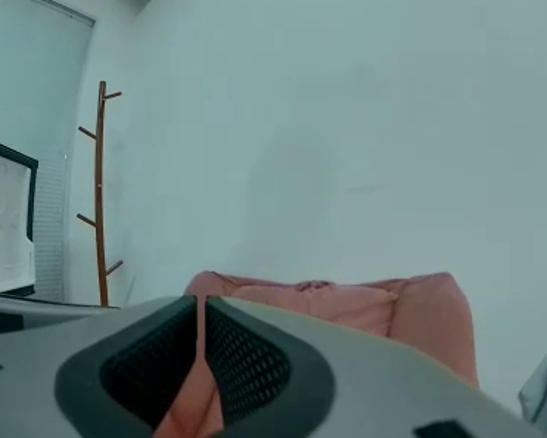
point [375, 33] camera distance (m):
0.47
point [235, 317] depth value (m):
0.09
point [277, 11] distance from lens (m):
0.58
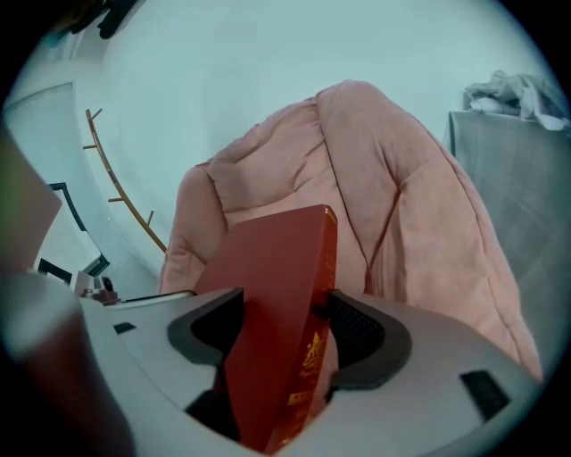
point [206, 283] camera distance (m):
0.13
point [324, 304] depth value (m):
0.08
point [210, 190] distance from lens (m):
0.39
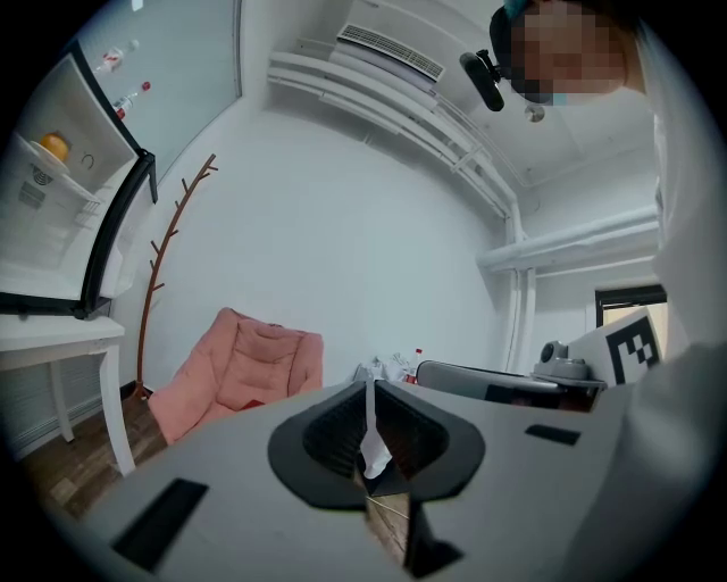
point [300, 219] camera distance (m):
1.09
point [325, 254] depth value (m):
1.14
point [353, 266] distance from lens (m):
1.20
